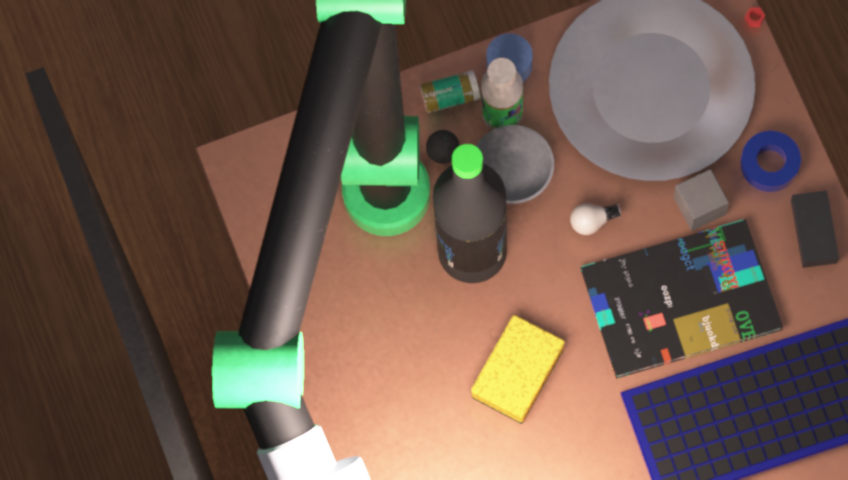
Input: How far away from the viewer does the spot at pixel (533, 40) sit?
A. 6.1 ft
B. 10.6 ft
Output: B. 10.6 ft
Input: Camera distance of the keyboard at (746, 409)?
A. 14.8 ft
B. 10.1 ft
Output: B. 10.1 ft
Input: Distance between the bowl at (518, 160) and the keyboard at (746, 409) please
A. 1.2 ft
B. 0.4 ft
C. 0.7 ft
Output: A. 1.2 ft
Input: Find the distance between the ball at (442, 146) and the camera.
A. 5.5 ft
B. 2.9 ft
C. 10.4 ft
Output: C. 10.4 ft
